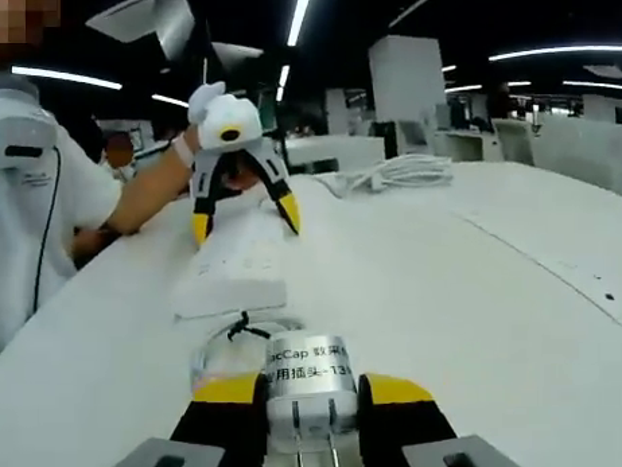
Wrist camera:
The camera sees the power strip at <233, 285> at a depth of 0.203 metres.
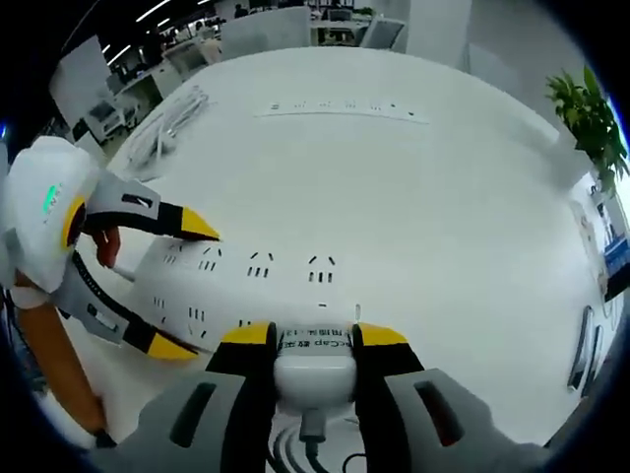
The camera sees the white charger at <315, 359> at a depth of 0.075 metres.
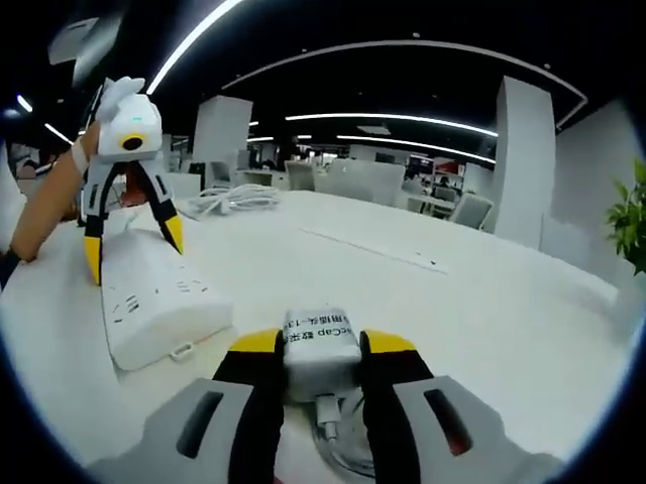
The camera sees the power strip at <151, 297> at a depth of 0.095 metres.
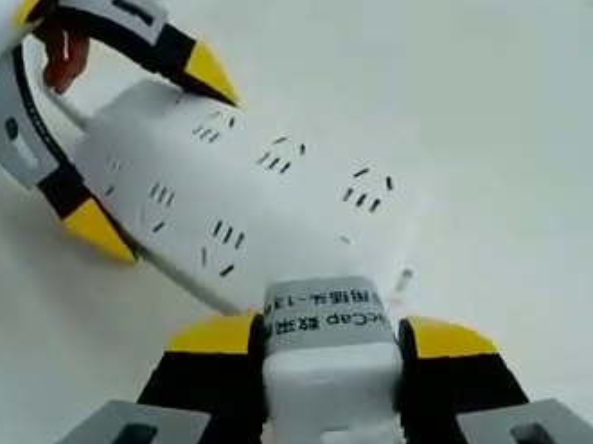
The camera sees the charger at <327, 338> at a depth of 0.093 metres.
